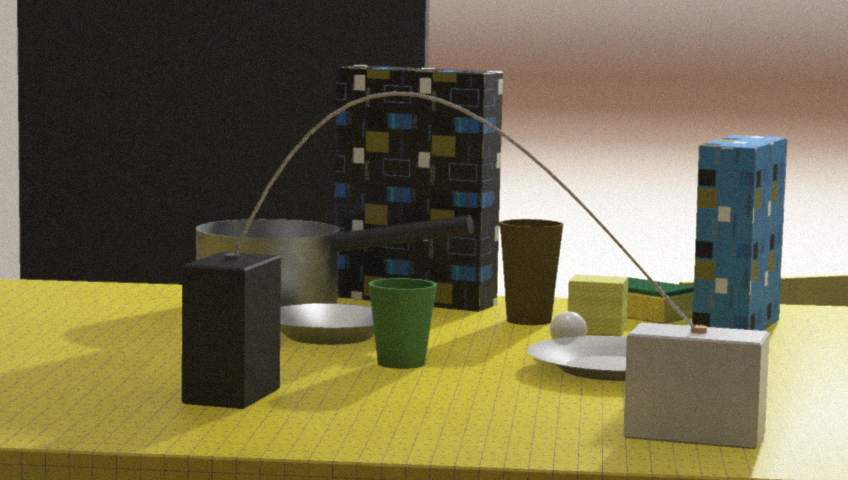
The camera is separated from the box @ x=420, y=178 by 234 cm.
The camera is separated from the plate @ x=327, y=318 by 221 cm.
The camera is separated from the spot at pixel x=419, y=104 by 233 cm.
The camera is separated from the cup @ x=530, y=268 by 223 cm.
